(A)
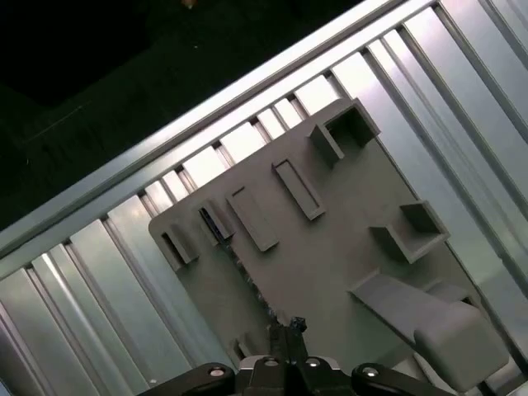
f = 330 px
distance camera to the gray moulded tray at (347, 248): 278 millimeters
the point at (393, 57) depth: 295 millimeters
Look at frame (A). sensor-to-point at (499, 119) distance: 291 millimeters
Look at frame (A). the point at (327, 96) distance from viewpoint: 292 millimeters
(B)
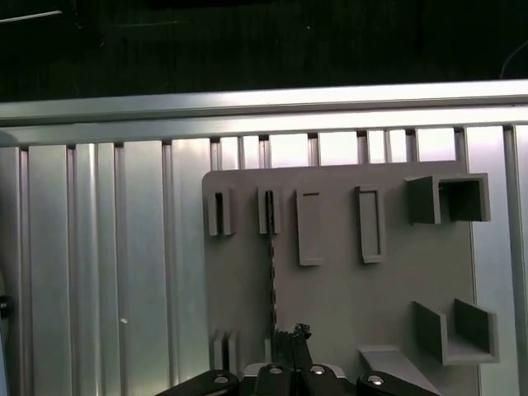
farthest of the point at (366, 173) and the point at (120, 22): the point at (120, 22)
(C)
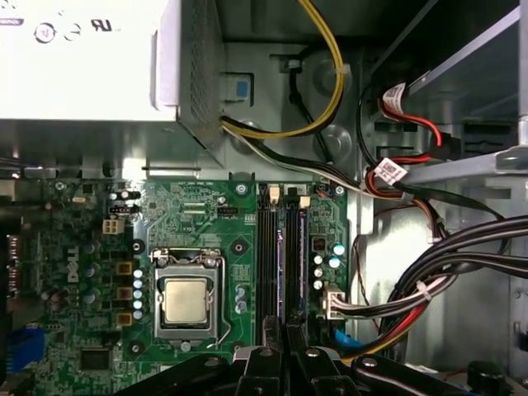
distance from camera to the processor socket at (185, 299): 234 millimeters
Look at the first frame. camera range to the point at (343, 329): 276 millimeters
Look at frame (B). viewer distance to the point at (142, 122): 264 millimeters
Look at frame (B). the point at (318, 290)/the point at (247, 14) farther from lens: the point at (247, 14)
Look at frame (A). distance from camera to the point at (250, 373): 119 millimeters
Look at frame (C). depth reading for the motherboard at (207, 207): 241 millimeters
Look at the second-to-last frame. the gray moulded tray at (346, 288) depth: 254 millimeters
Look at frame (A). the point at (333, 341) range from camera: 276 millimeters
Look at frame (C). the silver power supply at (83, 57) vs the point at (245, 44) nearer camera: the silver power supply at (83, 57)
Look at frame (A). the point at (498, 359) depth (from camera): 139 millimeters
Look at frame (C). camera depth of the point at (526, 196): 203 millimeters
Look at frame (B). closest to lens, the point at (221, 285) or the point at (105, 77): the point at (221, 285)
